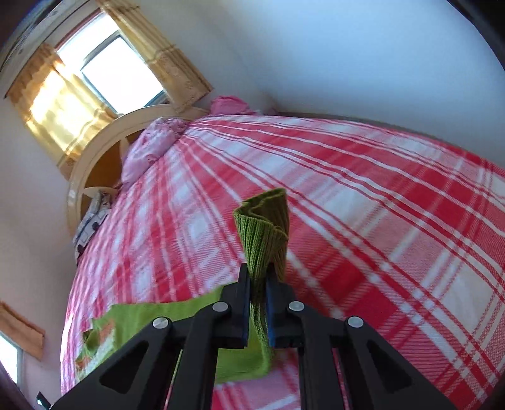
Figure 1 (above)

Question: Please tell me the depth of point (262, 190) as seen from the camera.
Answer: 28.1 cm

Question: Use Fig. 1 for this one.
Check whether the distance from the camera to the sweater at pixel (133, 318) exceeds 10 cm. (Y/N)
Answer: Y

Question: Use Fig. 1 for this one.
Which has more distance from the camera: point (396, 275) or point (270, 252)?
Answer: point (396, 275)

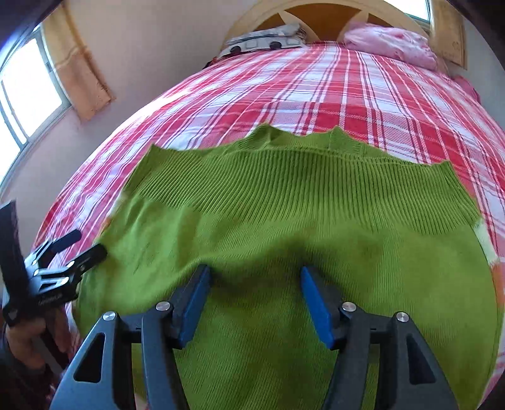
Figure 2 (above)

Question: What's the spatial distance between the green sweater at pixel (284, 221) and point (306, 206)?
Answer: 2.3 cm

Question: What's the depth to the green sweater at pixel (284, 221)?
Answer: 14.5 cm

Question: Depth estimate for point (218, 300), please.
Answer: 11.8 cm

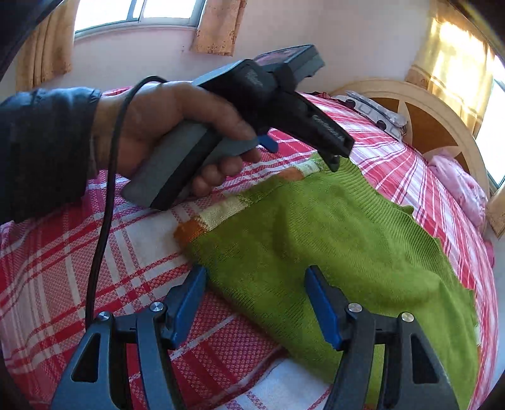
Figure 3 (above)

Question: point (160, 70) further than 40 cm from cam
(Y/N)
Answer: Y

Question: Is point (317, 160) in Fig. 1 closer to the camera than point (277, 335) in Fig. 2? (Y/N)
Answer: N

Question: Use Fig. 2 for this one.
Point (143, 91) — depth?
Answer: 119.9 cm

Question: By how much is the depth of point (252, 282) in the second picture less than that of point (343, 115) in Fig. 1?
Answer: 101.6 cm

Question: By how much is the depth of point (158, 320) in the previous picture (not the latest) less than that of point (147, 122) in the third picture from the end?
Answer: 121.8 cm

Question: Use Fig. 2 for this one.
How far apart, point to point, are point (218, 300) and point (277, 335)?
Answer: 4.5 cm

